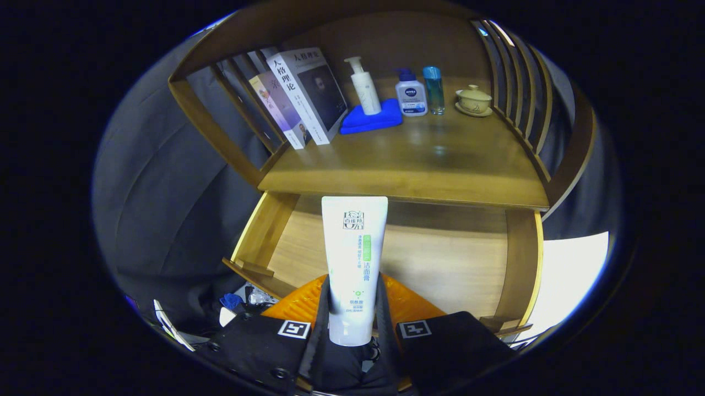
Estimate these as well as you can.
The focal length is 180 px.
distance camera to the wooden desk located at 429,165: 24.9 cm.
distance to the pulled-out wooden drawer located at 264,236 minus distance to the dark blue cap located at 406,76: 11.4 cm.
depth to the surface at 401,317: 7.2 cm.
sensor-to-white plastic face-wash tube located at 353,264 distance: 11.3 cm.
the white pump bottle located at 363,85 to the surface at 461,168 depth separation: 8.0 cm.
distance between the white pump bottle located at 363,85 and the white plastic face-wash tube located at 353,264: 39.3 cm.
